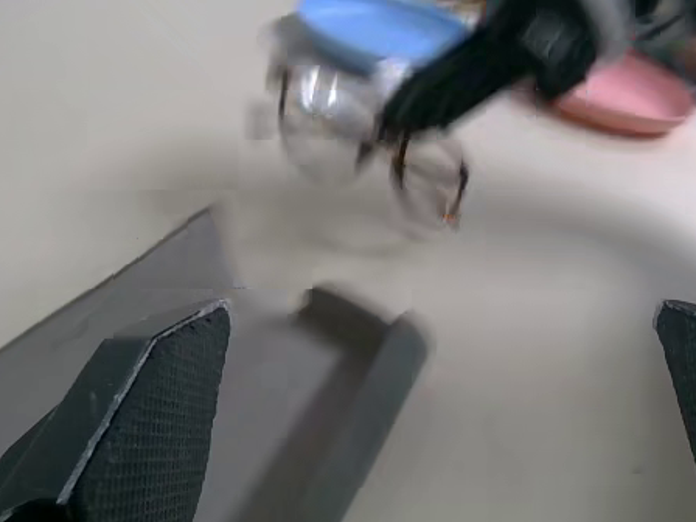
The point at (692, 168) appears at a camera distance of 50.6 cm.
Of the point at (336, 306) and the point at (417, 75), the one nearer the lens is the point at (336, 306).
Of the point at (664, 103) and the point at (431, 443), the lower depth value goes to the point at (431, 443).
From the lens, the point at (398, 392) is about 21.4 cm away.
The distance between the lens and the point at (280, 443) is 21.9 cm.
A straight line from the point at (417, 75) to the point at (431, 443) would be 16.8 cm long.
